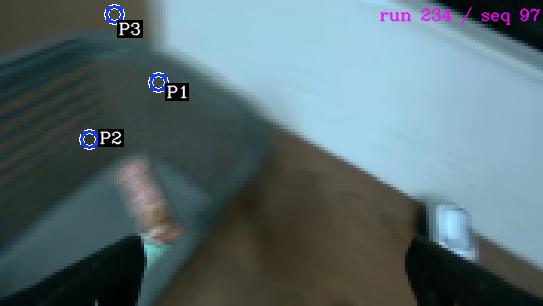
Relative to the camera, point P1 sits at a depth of 386mm.
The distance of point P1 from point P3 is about 331mm.
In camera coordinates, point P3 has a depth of 583mm.
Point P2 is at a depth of 440mm.
